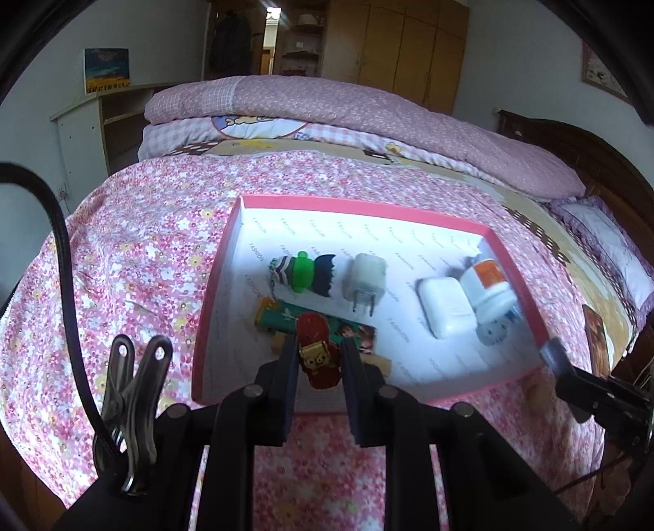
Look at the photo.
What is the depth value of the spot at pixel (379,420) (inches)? ~2.7 inches
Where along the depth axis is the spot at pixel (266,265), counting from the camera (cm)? ~19.6 centimeters
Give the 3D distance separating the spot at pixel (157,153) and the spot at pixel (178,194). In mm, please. ~466 millimeters
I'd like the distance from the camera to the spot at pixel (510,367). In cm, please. ~16.4 centimeters
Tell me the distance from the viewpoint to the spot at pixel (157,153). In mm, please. ~563 millimeters
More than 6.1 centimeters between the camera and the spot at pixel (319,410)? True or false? true
